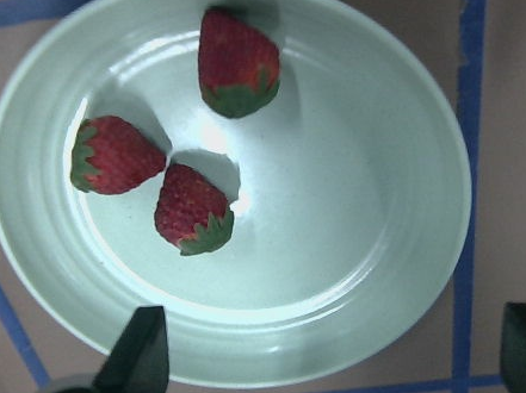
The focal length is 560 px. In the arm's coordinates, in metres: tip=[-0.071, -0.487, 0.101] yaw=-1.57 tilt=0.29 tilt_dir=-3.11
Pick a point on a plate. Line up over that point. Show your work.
Plate: at (346, 175)
Where the gripper would land: (322, 174)
Error right in the picture ≈ 0.010 m
Error up in the picture ≈ -0.001 m
Picture right, in the arm's axes = (cos(yaw), sin(yaw)) = (cos(-1.57), sin(-1.57)) = (0.001, -1.000)
Picture up, in the arm's axes = (-sin(yaw), cos(yaw)) = (1.000, 0.001)
Move = error right × picture right + error up × picture up = 0.010 × (0.001, -1.000) + (-0.001) × (1.000, 0.001) = (-0.001, -0.010) m
Target = tip + move = (-0.071, -0.487) + (-0.001, -0.010) = (-0.072, -0.497) m
Length of the move = √((-0.001)² + (-0.010)²) = 0.010 m
Lined up already (within 0.02 m)? 0.010 < 0.02, so yes
